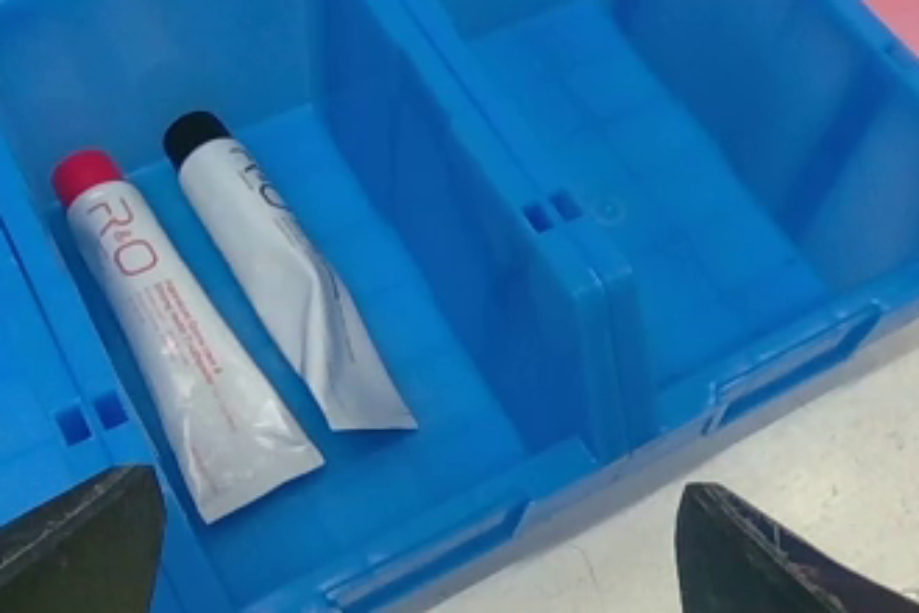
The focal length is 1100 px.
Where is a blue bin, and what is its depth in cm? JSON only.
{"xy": [243, 12], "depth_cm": 42.4}
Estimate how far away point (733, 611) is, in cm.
11.9
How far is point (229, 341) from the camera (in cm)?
41.3
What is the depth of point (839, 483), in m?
0.43
